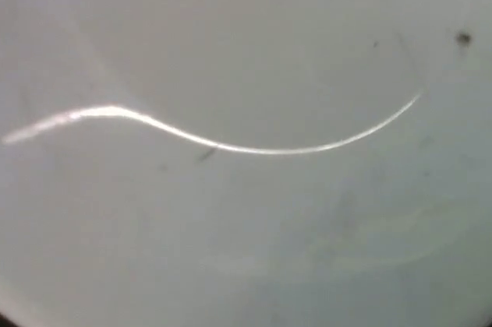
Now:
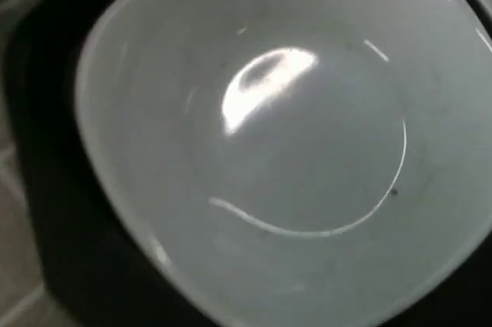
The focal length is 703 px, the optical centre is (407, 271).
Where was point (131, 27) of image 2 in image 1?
out of view
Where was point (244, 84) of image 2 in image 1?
out of view
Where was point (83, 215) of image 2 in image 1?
out of view
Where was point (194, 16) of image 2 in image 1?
out of view
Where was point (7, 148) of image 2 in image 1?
out of view
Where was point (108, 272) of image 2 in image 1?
out of view
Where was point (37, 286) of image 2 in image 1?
out of view
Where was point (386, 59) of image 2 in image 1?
out of view
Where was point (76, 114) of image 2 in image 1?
out of view
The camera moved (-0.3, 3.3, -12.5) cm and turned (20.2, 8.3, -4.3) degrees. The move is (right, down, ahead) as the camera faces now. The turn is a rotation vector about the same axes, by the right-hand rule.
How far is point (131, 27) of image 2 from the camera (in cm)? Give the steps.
In image 1: out of view, so can't triangulate
Depth by eye ≈ 21.5 cm
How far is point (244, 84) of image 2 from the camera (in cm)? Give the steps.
In image 1: out of view, so can't triangulate
Depth by eye ≈ 23.8 cm
